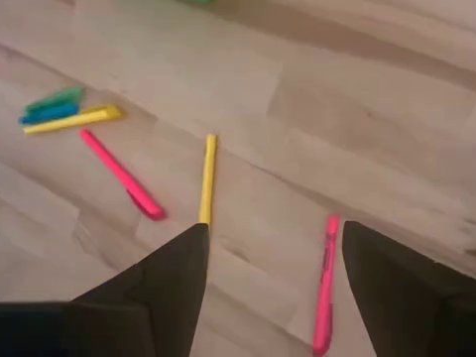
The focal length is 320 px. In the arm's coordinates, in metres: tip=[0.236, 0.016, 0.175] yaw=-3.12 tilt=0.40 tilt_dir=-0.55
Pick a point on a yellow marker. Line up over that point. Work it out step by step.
Yellow marker: pixel (206, 178)
Where the gripper would land: (329, 172)
Gap right in the image ~ -0.115 m
Gap up in the image ~ -0.010 m
Image right, in the arm's axes = (cos(yaw), sin(yaw)) = (cos(-3.12), sin(-3.12)) = (-1.000, -0.022)
Image up, in the arm's axes = (-sin(yaw), cos(yaw)) = (0.022, -1.000)
Move = gap right * image right + gap up * image up = -0.115 * (-1.000, -0.022) + (-0.010) * (0.022, -1.000) = (0.115, 0.013) m
Goal = tip + move = (0.236, 0.016) + (0.115, 0.013) = (0.351, 0.029) m
Length of the move = sqrt(0.115**2 + 0.013**2) = 0.116 m
Lined up before moving (within 0.02 m)? 0.116 >= 0.02, so no
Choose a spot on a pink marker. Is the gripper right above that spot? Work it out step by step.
Pink marker: pixel (324, 288)
Where the gripper would land: (329, 172)
Gap right in the image ~ 0.001 m
Gap up in the image ~ -0.106 m
Image right, in the arm's axes = (cos(yaw), sin(yaw)) = (cos(-3.12), sin(-3.12)) = (-1.000, -0.022)
Image up, in the arm's axes = (-sin(yaw), cos(yaw)) = (0.022, -1.000)
Move = gap right * image right + gap up * image up = 0.001 * (-1.000, -0.022) + (-0.106) * (0.022, -1.000) = (-0.003, 0.106) m
Goal = tip + move = (0.236, 0.016) + (-0.003, 0.106) = (0.233, 0.122) m
Length of the move = sqrt((-0.003)**2 + 0.106**2) = 0.106 m
Lined up (within 0.02 m)? 0.106 >= 0.02, so no
